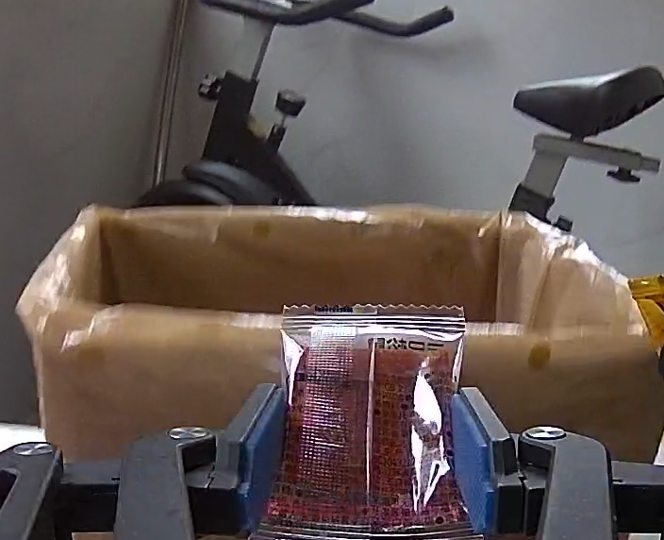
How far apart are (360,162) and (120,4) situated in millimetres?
638

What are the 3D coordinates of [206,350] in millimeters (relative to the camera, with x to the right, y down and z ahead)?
(-45, 29, 250)

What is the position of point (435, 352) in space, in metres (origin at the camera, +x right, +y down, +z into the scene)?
(0.022, 0.018, 0.148)

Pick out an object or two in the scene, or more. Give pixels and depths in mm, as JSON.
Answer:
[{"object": "open cardboard box", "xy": [152, 353], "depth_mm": 248}, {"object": "exercise bike", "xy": [586, 108], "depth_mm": 952}]

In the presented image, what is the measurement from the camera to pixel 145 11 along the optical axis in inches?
58.80

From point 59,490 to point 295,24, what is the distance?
3.121 ft

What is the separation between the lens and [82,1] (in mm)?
1330

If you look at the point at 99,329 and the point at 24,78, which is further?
the point at 24,78

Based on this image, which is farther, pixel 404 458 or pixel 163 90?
pixel 163 90

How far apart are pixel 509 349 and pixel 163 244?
0.243m

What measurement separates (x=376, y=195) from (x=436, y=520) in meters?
1.378

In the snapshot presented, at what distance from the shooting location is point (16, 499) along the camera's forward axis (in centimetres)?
8.1

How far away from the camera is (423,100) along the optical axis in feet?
4.576

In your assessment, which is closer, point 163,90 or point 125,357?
point 125,357

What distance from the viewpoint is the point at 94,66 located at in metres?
1.410

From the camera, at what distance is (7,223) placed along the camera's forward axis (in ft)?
4.236

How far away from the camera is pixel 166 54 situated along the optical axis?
5.224 feet

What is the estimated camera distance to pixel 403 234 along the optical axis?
46.2 cm
